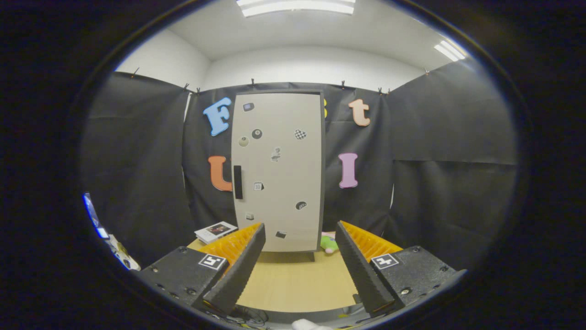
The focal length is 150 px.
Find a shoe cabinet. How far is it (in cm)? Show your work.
Location: (277, 172)
Endpoints: (231, 168), (324, 171)
Size in the image = sqrt((324 - 231)^2 + (171 - 168)^2) = 93 px
Actual size ≈ 39.4 cm
Distance from the camera = focal length * actual size / size in the image = 150 * 39.4 / 93 = 63.5 cm
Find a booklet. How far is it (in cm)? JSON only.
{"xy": [215, 232], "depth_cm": 73.3}
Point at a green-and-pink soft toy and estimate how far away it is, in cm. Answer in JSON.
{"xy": [328, 244], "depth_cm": 74.6}
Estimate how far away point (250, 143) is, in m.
0.600
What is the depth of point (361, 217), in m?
1.225
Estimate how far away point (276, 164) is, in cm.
60.9
